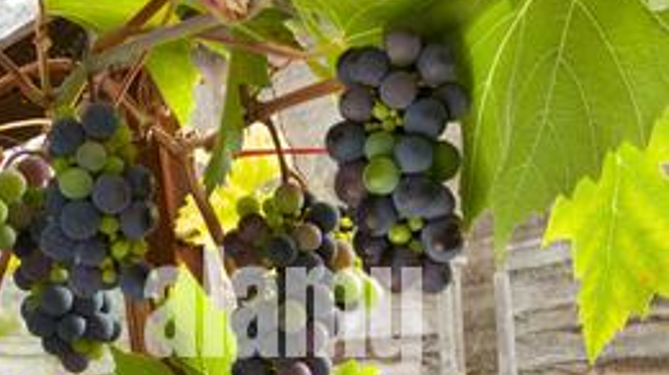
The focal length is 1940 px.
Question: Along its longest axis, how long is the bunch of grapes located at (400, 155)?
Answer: 12.2 cm.

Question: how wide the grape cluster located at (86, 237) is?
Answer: 6.6 cm.

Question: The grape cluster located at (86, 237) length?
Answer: 14.4 cm.

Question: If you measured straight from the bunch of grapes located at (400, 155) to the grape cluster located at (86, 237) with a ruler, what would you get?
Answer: 22.1 cm.

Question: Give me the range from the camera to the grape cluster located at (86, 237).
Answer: 104.3 cm.

